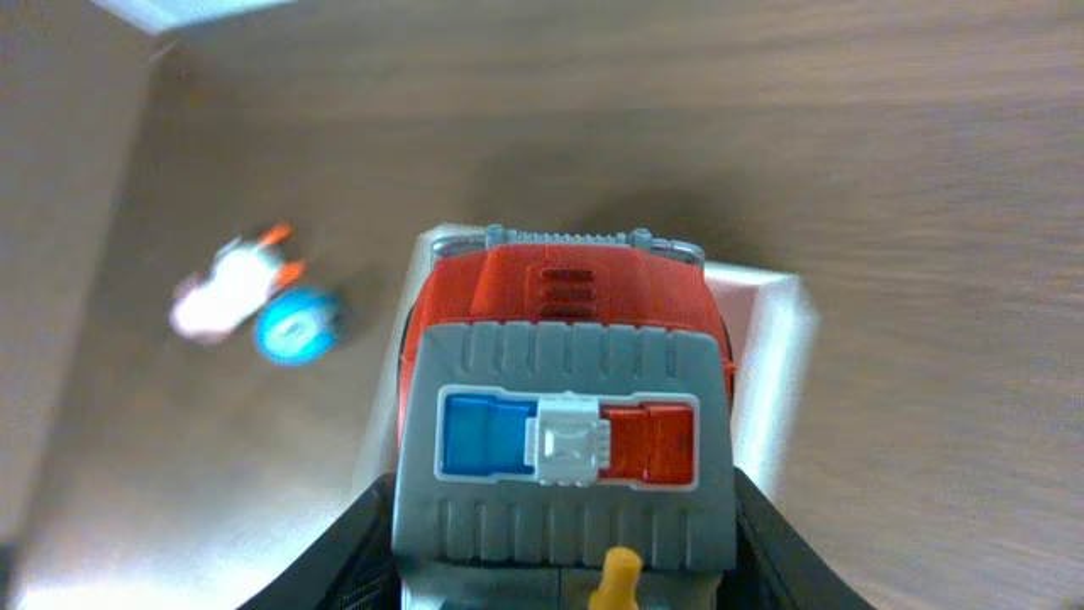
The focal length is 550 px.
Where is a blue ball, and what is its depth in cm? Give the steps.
Location: (295, 324)
Edges: (256, 327), (336, 327)
Size in pixels = 336 - 256 = 80 px
True size ≈ 6.2 cm
Distance from the camera = focal length × true size / size in pixels = 550 × 6.2 / 80 = 42.6 cm
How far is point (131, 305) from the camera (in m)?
0.697
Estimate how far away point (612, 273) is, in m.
0.078
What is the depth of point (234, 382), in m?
0.550
